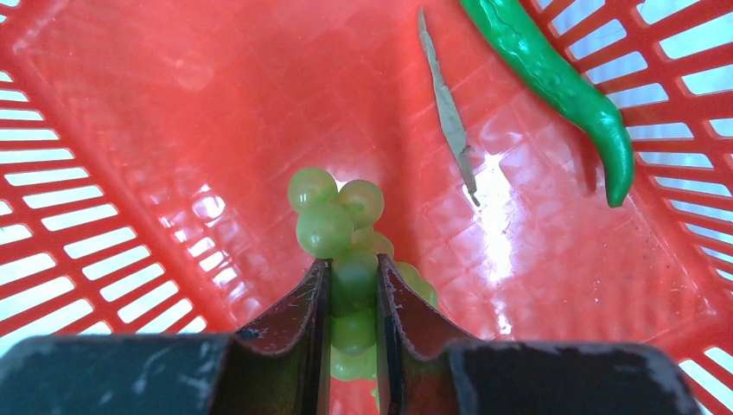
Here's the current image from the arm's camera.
Nudge the green fruit seen at (324,228) a little rightward in the picture: are the green chili seen at (507,28) and the green fruit seen at (324,228) then closer together or further apart? Format: JSON
Answer:
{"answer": "closer together"}
Which way would a fan aimed from the green chili seen at (507,28) at the green fruit seen at (324,228) push the air, left or right as seen by the camera? Format: JSON
Answer:
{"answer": "left"}
